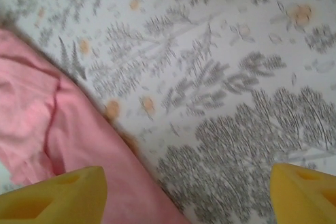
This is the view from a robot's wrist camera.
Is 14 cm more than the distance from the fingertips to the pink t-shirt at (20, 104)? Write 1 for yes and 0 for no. 0
